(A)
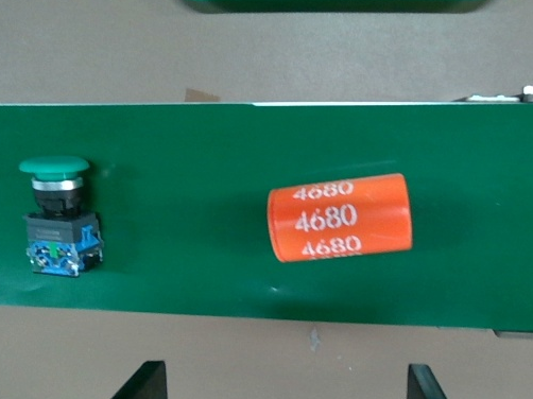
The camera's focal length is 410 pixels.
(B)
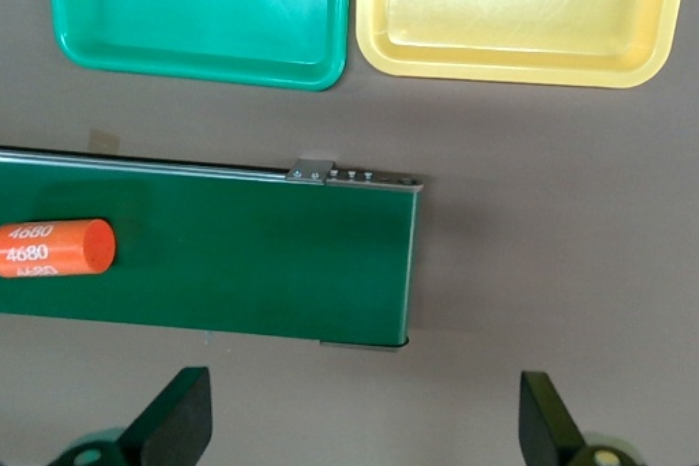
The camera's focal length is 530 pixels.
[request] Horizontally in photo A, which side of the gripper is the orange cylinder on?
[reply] right
